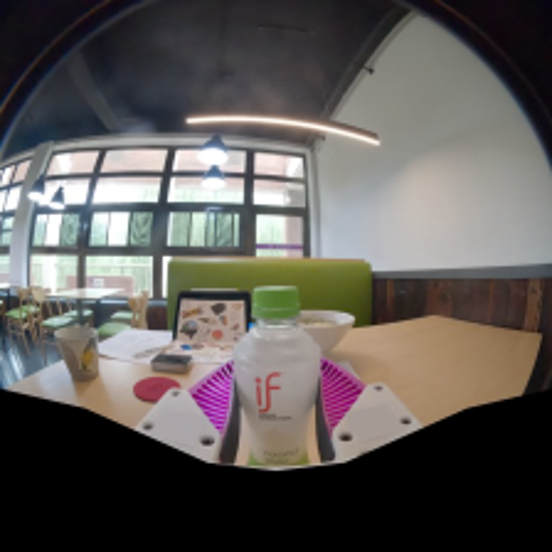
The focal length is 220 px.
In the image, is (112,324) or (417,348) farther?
(112,324)

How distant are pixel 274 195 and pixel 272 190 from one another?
0.091 m

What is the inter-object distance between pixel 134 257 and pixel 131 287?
1.417 feet

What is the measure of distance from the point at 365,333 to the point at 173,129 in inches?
141.28

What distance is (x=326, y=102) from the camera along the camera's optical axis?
2.168 m

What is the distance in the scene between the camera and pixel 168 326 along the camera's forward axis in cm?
114.8

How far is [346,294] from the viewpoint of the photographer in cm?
133.2

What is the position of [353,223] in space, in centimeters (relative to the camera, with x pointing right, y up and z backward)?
(80.7, 54.4, -210.7)

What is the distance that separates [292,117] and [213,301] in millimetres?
1076

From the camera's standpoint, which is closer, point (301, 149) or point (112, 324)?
point (112, 324)

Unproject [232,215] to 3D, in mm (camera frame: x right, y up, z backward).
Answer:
(-646, 888, -3093)

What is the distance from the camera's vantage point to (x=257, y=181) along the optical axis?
3.165 meters

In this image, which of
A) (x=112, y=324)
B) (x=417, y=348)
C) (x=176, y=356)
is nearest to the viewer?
(x=176, y=356)

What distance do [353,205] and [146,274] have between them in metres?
2.844

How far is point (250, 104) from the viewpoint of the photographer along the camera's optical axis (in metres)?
2.290

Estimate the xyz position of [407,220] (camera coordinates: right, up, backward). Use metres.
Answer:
(0.939, 0.390, -1.298)

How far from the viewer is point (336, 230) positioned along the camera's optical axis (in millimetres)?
2502

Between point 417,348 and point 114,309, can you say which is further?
point 114,309

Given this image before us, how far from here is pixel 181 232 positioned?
2.865 m

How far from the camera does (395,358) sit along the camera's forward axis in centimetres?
42.0

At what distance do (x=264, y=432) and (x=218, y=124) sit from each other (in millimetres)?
3416

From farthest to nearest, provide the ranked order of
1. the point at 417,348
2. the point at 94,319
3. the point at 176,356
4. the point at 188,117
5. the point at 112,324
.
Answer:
the point at 94,319 → the point at 112,324 → the point at 188,117 → the point at 417,348 → the point at 176,356

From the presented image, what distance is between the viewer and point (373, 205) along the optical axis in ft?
5.667
